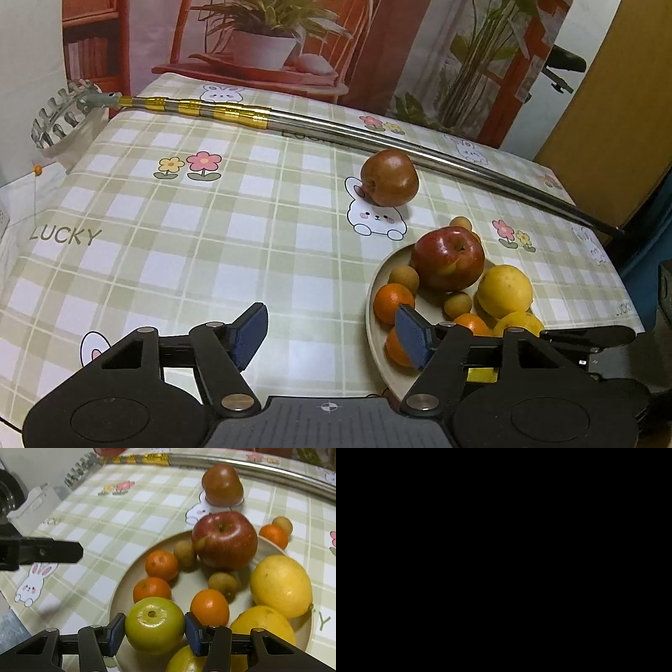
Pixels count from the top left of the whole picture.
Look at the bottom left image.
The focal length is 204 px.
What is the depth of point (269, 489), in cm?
29.2
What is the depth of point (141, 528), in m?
0.307
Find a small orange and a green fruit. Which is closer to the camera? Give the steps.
Small orange: pixel (209, 607), depth ~ 16.2 cm
Green fruit: pixel (155, 628), depth ~ 12.2 cm
Depths: 12.2 < 16.2
Closer: green fruit
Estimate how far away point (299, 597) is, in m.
0.133
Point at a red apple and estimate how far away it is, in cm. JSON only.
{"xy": [224, 543], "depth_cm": 17.5}
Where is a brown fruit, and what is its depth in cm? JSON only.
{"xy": [223, 485], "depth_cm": 25.0}
